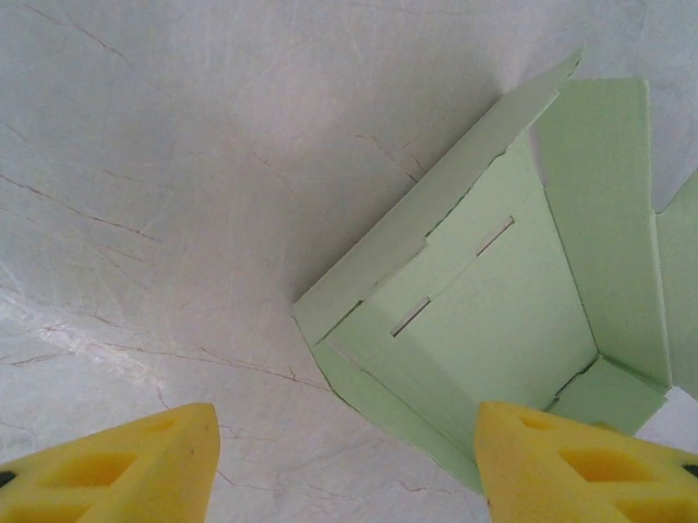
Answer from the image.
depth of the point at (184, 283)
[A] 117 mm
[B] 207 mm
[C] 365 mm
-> [A] 117 mm
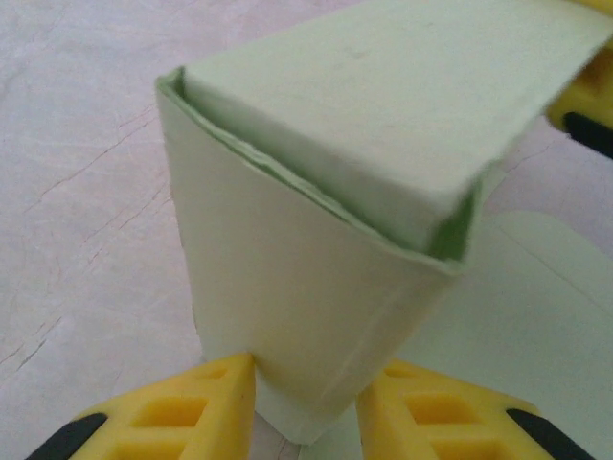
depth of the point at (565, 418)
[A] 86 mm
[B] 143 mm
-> [B] 143 mm
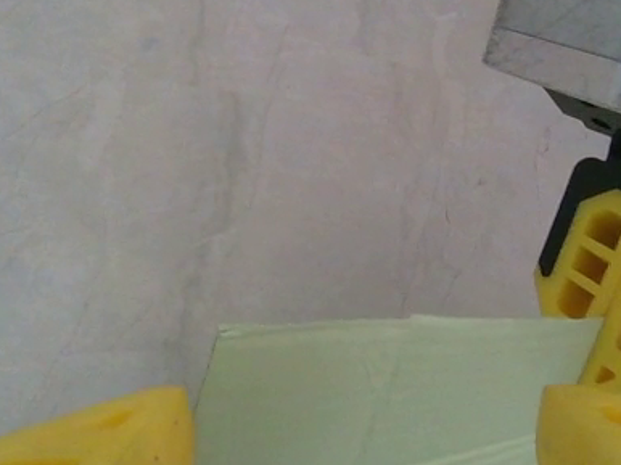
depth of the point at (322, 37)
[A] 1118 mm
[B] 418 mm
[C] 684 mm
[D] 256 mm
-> [B] 418 mm
